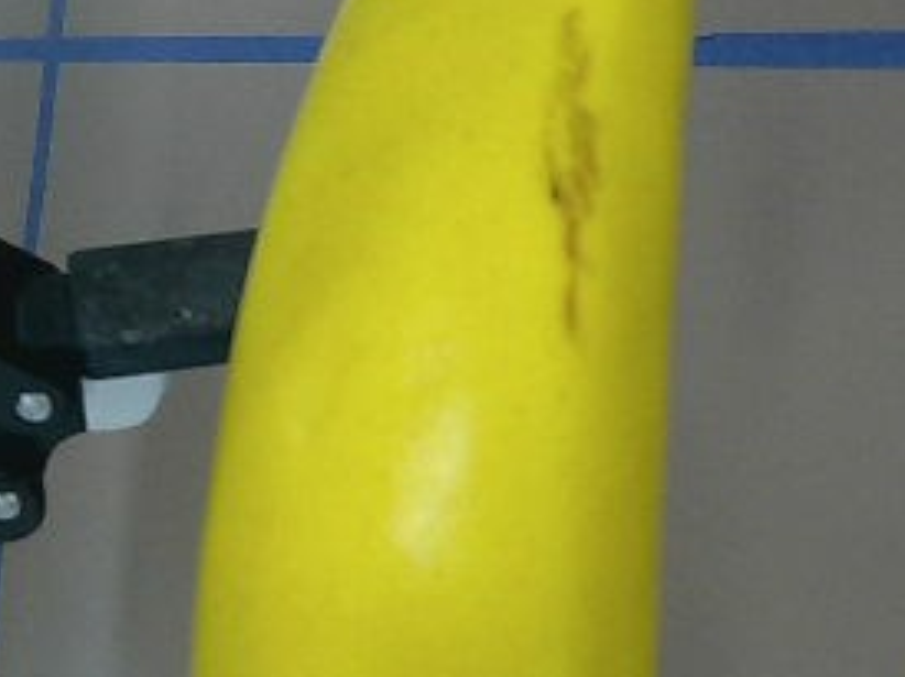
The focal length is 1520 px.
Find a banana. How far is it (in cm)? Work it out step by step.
Pixel: (424, 625)
Edge pixels: (223, 426), (661, 447)
Size in pixels = √((661 - 223)² + (447 - 426)²) = 439 px
Actual size ≈ 3.9 cm
Distance from the camera = focal length × actual size / size in pixels = 1520 × 3.9 / 439 = 13.5 cm
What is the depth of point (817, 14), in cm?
42.3
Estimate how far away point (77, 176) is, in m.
0.64
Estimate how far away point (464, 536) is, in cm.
12.5
